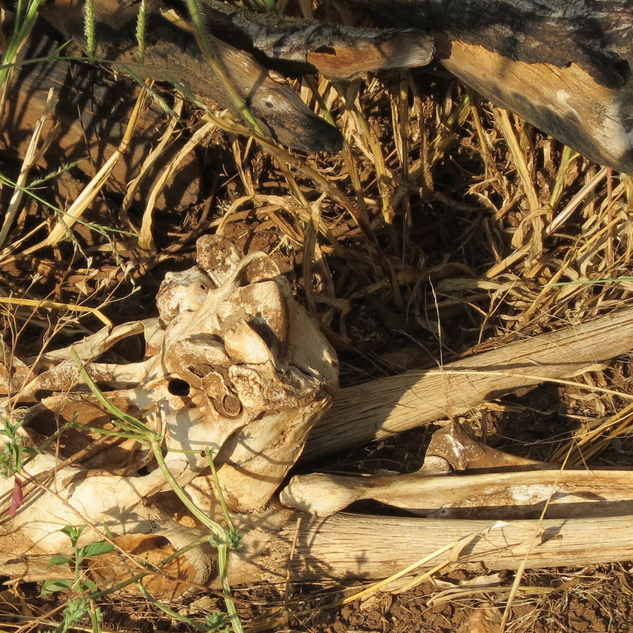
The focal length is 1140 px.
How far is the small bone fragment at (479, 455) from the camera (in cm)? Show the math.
Endpoints: (419, 471), (551, 466)
Real size ≈ 28.9 cm
Size in the image = √((551 − 419)² + (471 − 466)²) = 132 px
Depth = focal length × real size / size in the image = 1140 × 28.9 / 132 = 249.6 cm
